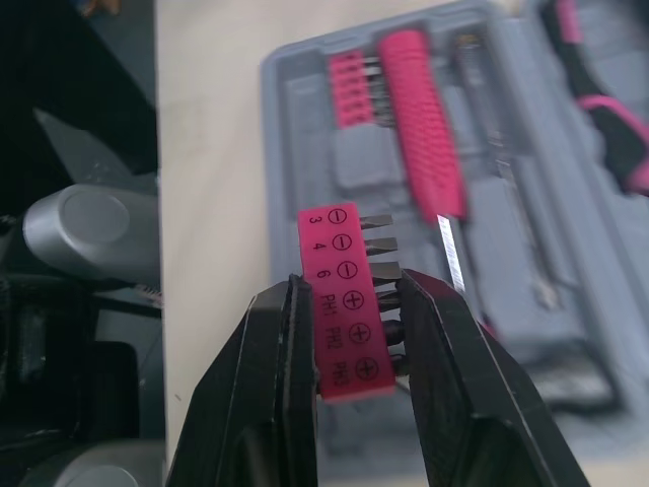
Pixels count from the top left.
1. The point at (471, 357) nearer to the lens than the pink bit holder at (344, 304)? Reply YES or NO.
YES
